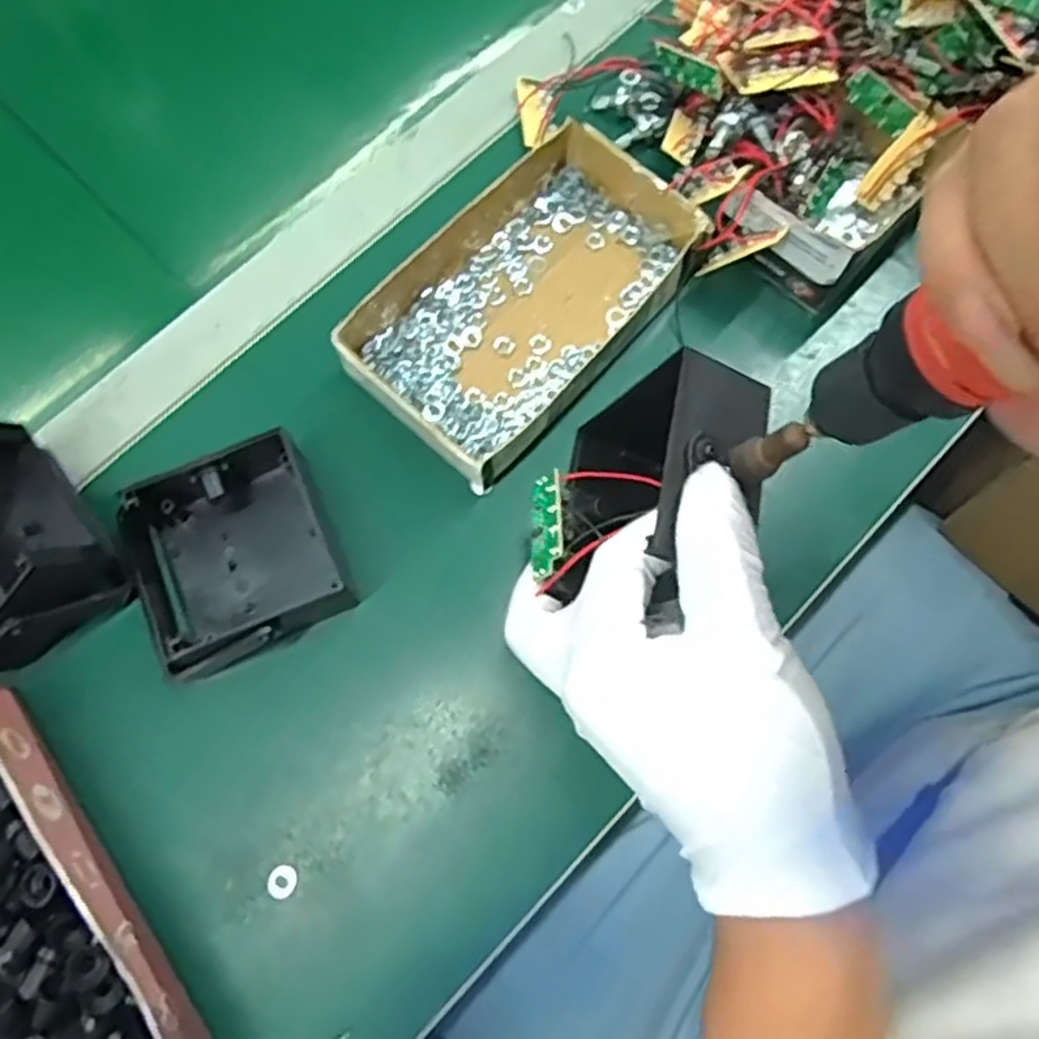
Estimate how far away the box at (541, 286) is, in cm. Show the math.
Endpoints: (645, 168), (400, 420)
Real span ≈ 18.3 cm
Span in pixels = √((645 − 400)² + (420 − 168)²) = 351 px
Focal length ≈ 800 px
Depth = focal length × real span / span in pixels = 800 × 18.3 / 351 = 41.7 cm
